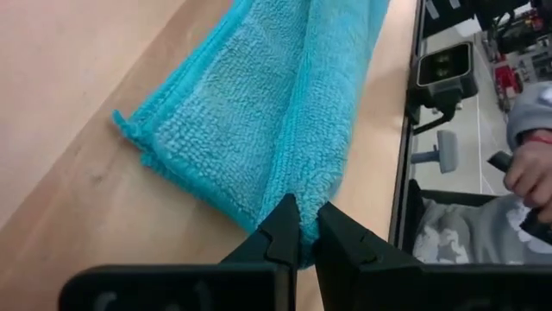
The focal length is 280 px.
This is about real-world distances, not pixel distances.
d(the spot at (x=109, y=35), the spot at (x=390, y=225))	0.194 m
the spot at (x=138, y=65) depth	0.101 m
the spot at (x=295, y=254) compared to the spot at (x=136, y=142), nearer	the spot at (x=295, y=254)
range to the spot at (x=390, y=225)	0.198 m
d(the spot at (x=266, y=221), the spot at (x=72, y=76))	0.075 m
